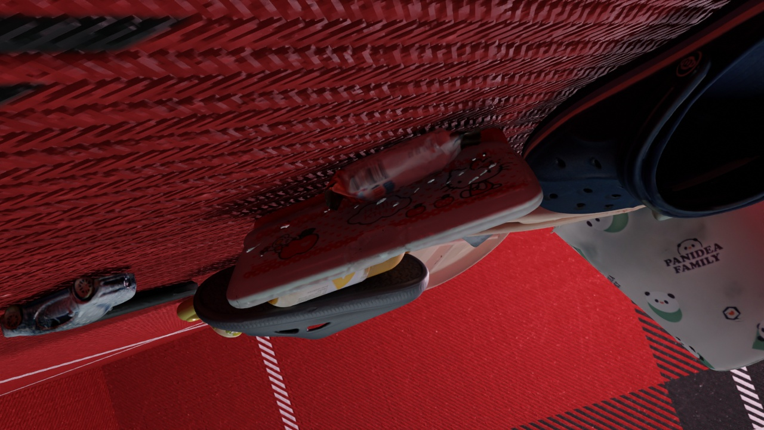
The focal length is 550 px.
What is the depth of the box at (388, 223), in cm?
38.2
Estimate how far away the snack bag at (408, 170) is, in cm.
33.4
